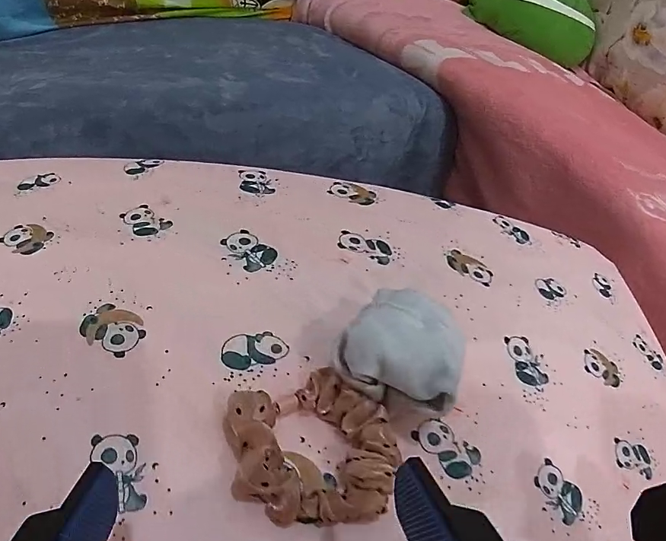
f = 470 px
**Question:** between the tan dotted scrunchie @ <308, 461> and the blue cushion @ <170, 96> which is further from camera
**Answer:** blue cushion

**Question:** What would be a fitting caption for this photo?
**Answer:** A tan dotted scrunchie and a pale bundled cloth rest on a pink panda-print cover in front of a gripper.

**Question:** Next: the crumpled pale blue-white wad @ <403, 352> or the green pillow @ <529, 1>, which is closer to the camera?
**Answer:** crumpled pale blue-white wad

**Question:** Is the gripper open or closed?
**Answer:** The gripper is open, with its two fingers spread apart.

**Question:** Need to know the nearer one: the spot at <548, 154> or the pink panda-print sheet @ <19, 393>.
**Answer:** pink panda-print sheet @ <19, 393>

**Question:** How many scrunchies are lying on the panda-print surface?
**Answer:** Just one.

